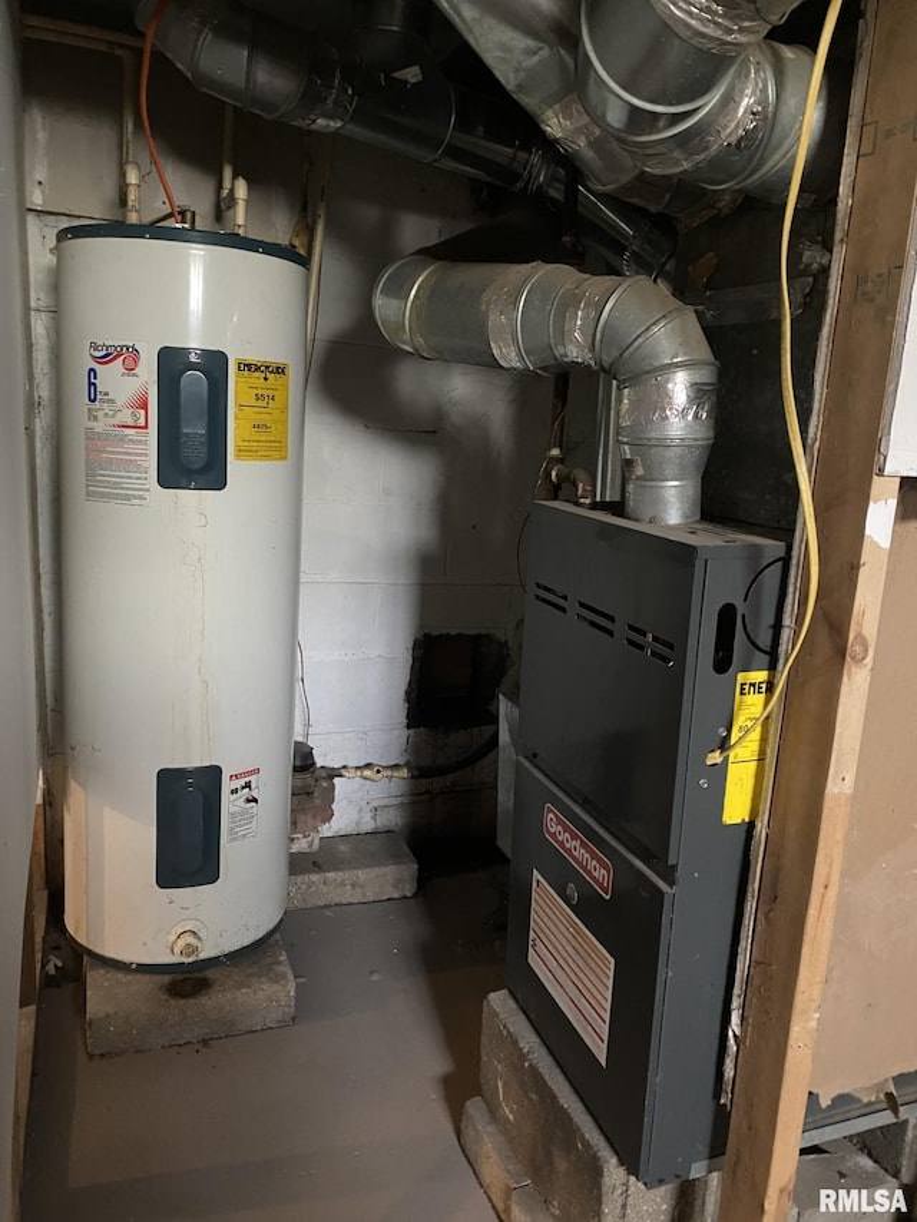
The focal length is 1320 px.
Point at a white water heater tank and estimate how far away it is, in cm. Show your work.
Location: (178, 586)
Opposite edges: (178, 964), (184, 231)
Apparent size = sqrt((184 - 178)**2 + (964 - 231)**2) = 733 px
Physical size ~ 135.8 cm
Depth = focal length * physical size / apparent size = 1320 * 135.8 / 733 = 244.6 cm
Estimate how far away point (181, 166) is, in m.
2.748
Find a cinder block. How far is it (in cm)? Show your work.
Location: (188, 1002)
Opposite edges: (86, 1017), (295, 986)
Apparent size = sqrt((295 - 86)**2 + (1017 - 986)**2) = 211 px
Physical size ~ 41.2 cm
Depth = focal length * physical size / apparent size = 1320 * 41.2 / 211 = 257.7 cm
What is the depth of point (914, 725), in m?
1.921
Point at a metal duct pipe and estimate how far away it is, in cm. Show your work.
Location: (573, 338)
Opposite edges: (399, 261), (711, 430)
Apparent size = sqrt((711 - 399)**2 + (430 - 261)**2) = 355 px
Physical size ~ 53.6 cm
Depth = focal length * physical size / apparent size = 1320 * 53.6 / 355 = 199.3 cm
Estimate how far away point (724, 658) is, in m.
1.821
